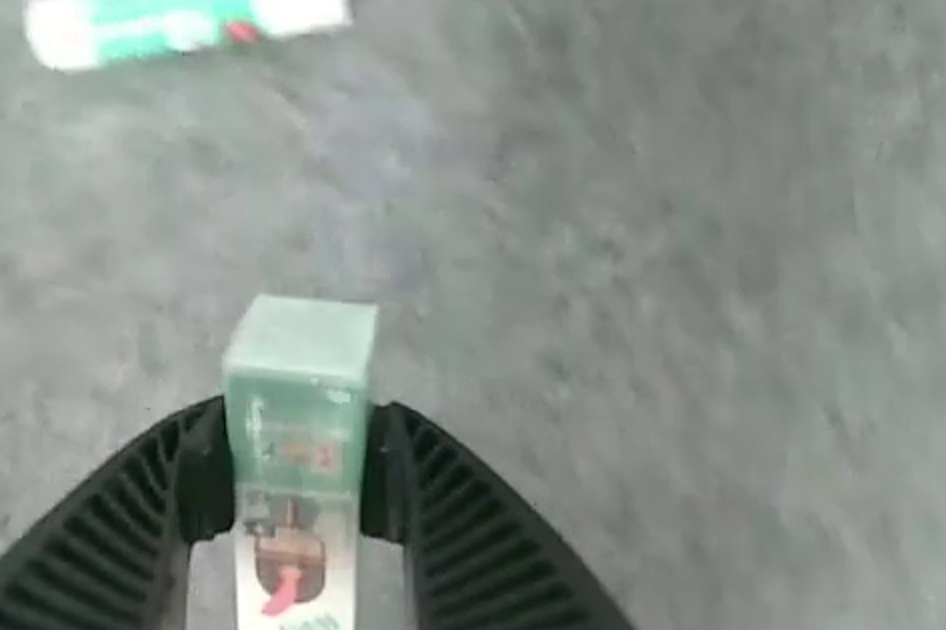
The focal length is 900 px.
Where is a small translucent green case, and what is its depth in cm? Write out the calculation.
Position in the image: (297, 381)
Edges: (235, 501), (359, 509)
Size in the image = sqrt((359 - 235)^2 + (509 - 501)^2) = 124 px
True size: about 1.7 cm
Depth = focal length * true size / size in the image = 900 * 1.7 / 124 = 12.3 cm
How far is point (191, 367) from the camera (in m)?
0.266
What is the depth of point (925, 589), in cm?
25.6
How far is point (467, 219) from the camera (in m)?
0.258
